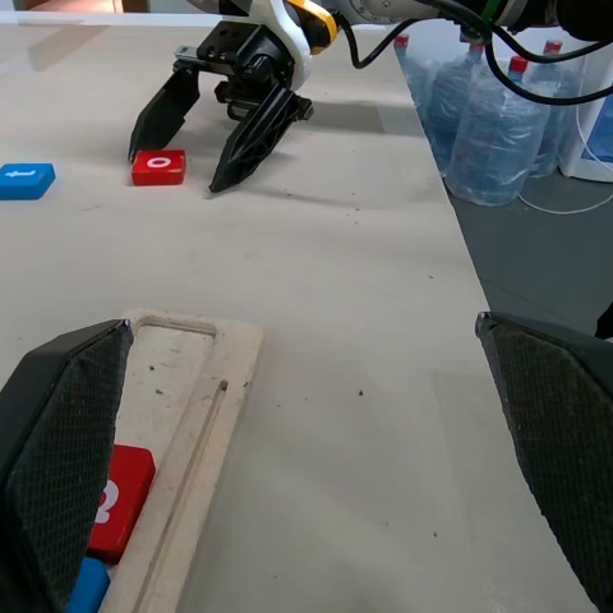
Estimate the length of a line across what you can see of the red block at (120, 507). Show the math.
Physical size ≈ 3.2 cm
Endpoints: (107, 560), (137, 447)
Size in the image = √((137 - 107)² + (560 - 447)²) = 117 px
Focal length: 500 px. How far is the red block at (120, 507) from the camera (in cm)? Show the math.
Depth = focal length · physical size / size in the image = 500 · 3.2 / 117 = 13.7 cm
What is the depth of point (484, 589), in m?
0.133
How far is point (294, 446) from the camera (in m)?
0.167
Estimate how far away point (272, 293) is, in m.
0.230
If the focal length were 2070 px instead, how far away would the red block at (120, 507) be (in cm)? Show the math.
Depth = focal length · physical size / size in the image = 2070 · 3.2 / 117 = 56.6 cm
